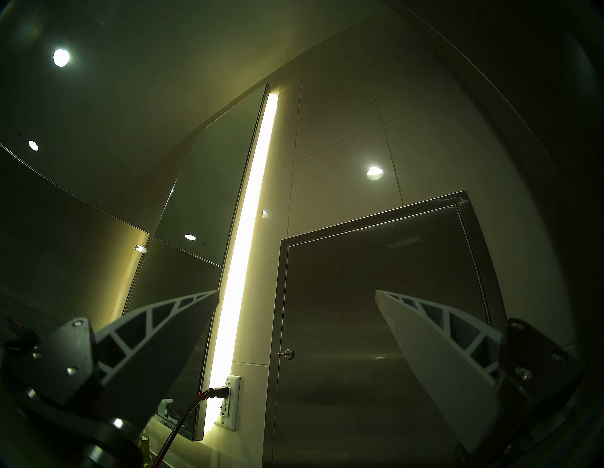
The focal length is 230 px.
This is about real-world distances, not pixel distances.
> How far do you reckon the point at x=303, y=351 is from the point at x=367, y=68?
About 37.3 inches.
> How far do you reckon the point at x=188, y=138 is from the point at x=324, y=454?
About 81.1 inches.
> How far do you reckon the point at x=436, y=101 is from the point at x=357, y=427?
About 29.2 inches.
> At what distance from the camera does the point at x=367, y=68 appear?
About 30.9 inches.
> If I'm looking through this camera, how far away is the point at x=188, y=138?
About 69.9 inches.
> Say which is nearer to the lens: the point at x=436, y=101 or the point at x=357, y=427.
The point at x=357, y=427.
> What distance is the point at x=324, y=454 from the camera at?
About 13.0 inches.
